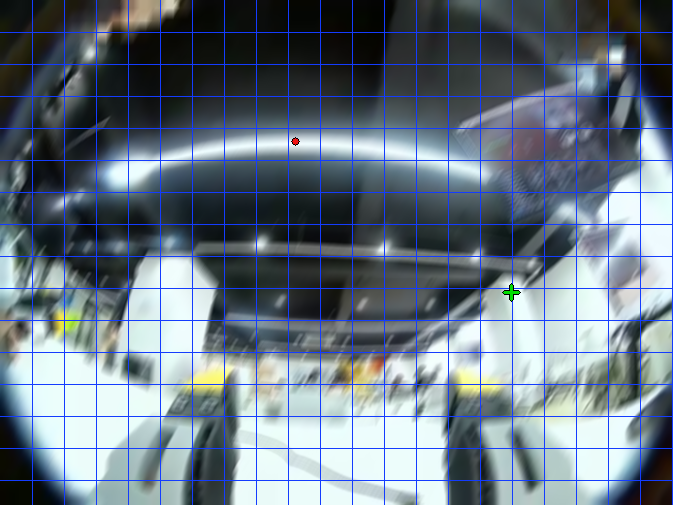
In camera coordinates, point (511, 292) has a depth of 10.3 feet.
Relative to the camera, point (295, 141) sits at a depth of 4.9 feet.
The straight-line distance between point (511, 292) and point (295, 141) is 13.4 feet.
